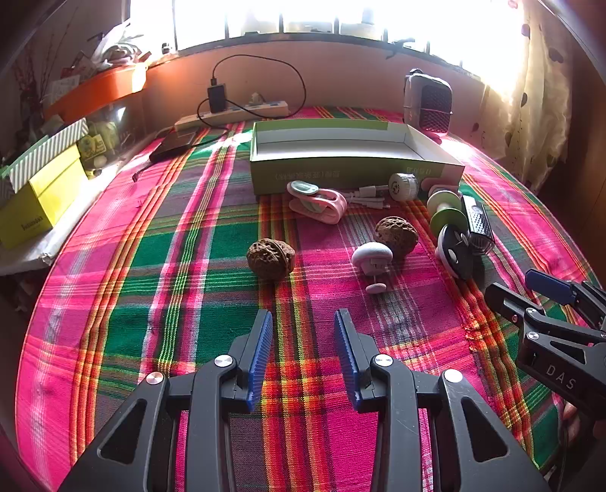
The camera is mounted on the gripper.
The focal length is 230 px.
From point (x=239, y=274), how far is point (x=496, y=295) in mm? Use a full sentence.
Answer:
Measured point to point, point (x=239, y=274) and point (x=496, y=295) are 180 millimetres apart.
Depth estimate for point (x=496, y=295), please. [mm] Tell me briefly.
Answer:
The scene depth at point (x=496, y=295) is 119 millimetres.
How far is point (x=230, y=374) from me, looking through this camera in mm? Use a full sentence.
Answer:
In this image, the depth of point (x=230, y=374) is roughly 71 millimetres.
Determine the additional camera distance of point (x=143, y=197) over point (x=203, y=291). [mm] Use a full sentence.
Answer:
In this image, point (x=143, y=197) is behind point (x=203, y=291) by roughly 85 millimetres.
